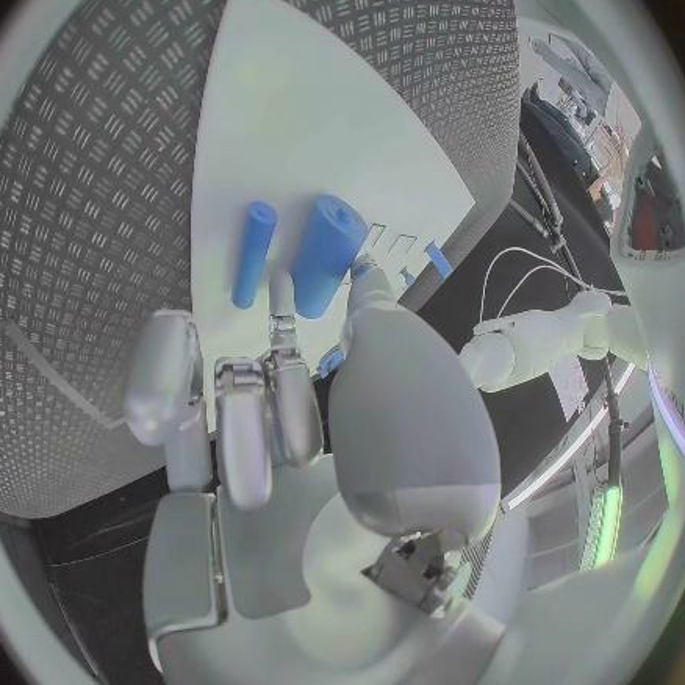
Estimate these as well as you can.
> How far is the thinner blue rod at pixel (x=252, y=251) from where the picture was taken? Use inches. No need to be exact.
3 inches from the camera.
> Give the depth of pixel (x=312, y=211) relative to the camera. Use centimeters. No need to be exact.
That's 11 centimeters.
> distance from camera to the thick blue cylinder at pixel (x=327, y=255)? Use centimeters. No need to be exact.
Estimated at 11 centimeters.
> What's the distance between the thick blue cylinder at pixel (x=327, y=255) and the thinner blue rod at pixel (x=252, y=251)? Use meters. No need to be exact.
It's about 0.04 meters.
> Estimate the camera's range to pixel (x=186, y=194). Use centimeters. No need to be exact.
Maybe 6 centimeters.
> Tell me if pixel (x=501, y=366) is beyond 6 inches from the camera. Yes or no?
yes
